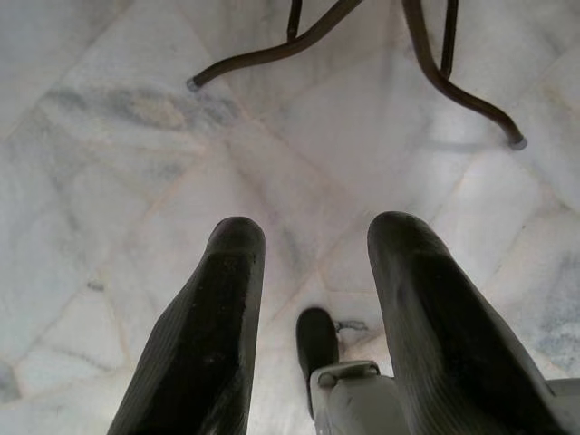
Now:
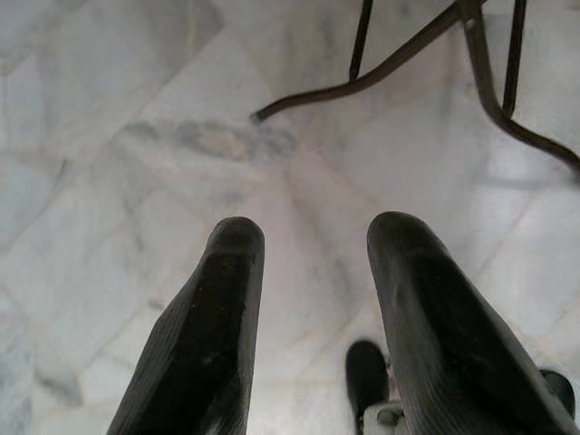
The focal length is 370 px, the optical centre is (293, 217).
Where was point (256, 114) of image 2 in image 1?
[193, 80]
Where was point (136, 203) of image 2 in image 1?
[66, 180]
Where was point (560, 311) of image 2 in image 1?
[494, 266]
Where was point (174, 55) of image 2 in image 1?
[97, 13]
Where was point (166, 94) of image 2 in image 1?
[91, 58]
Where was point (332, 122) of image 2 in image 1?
[274, 88]
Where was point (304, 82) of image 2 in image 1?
[244, 45]
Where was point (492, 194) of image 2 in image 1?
[433, 158]
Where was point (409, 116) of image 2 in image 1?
[352, 80]
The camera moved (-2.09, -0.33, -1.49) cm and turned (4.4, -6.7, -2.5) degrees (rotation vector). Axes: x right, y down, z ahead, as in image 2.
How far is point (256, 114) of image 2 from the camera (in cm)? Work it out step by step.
Same point in image 1: (193, 80)
Lens distortion: small
With the camera's turn undone = (193, 80) rotated by (-4.4, 6.7, 2.5) degrees = (245, 111)
Shift in x = 245 - 256 = -11 px
Pixels from centre = 245 - 293 = -48 px
Depth = (focal length × move right - pixels from centre × move ahead) / shift = (370 × (-2.09) - (-48) × (-1.49)) / (-11) = (-773.3 - 71.52) / (-11) = -844.82 / (-11) = 76.8 cm
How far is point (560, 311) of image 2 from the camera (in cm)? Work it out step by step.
Same point in image 1: (494, 266)
Lens distortion: small
With the camera's turn undone = (494, 266) rotated by (-4.4, 6.7, 2.5) degrees = (554, 311)
Shift in x = 554 - 560 = -6 px, too small to triangulate
Depth by eye ≈ 62.9 cm
